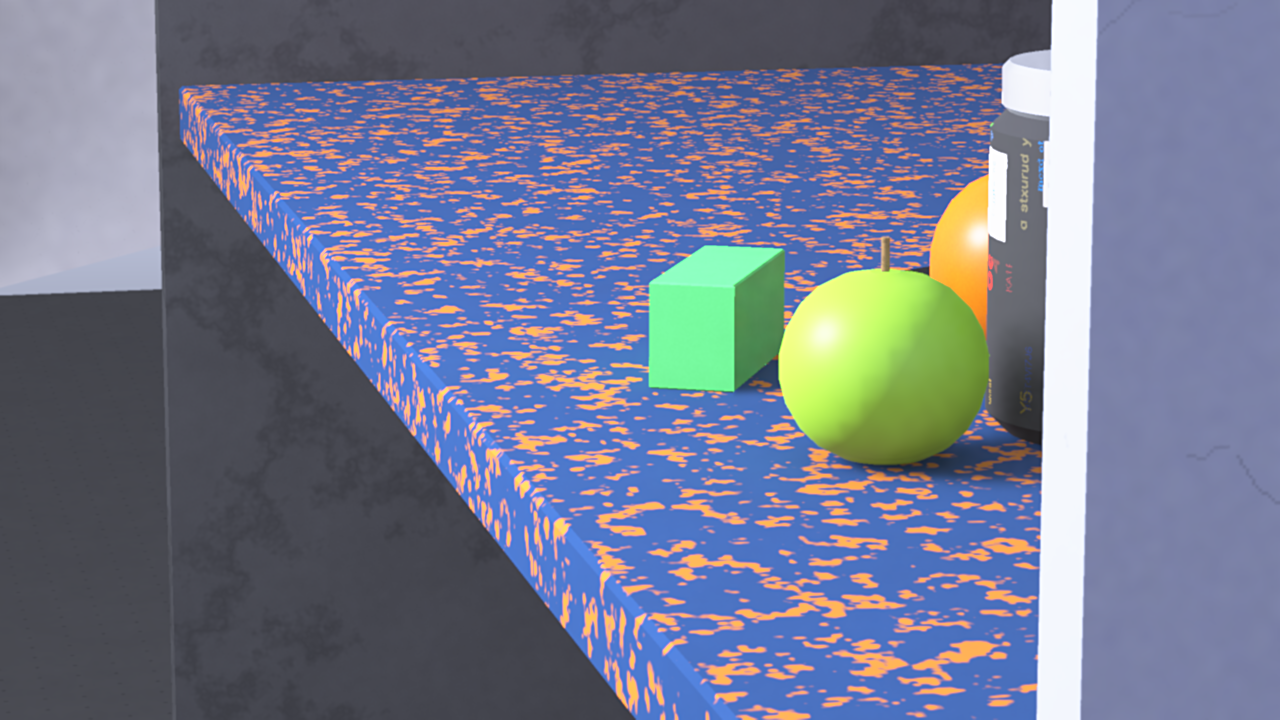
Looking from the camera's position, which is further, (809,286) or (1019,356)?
(809,286)

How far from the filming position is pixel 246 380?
2018 millimetres

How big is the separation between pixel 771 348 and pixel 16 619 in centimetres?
262.2

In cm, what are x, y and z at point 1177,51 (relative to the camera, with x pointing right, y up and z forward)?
(8.1, 4.6, 55.9)

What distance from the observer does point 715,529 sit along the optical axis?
101.5 cm

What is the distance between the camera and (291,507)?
203.7 centimetres

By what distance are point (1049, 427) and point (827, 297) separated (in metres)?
0.495

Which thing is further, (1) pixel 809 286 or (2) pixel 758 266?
(1) pixel 809 286

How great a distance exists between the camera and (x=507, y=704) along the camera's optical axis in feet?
6.846

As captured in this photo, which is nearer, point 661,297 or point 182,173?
point 661,297

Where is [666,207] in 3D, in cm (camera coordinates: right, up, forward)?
(1.1, 6.4, 157.1)

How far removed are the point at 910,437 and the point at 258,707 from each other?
1.039m

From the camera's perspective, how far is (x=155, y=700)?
3482 mm

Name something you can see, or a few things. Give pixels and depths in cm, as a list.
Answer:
- block (716, 318): 119.1 cm

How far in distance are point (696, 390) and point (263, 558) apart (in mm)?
877

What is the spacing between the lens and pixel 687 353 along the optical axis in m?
1.195

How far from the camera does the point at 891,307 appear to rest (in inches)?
42.04

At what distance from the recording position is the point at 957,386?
107.0 centimetres
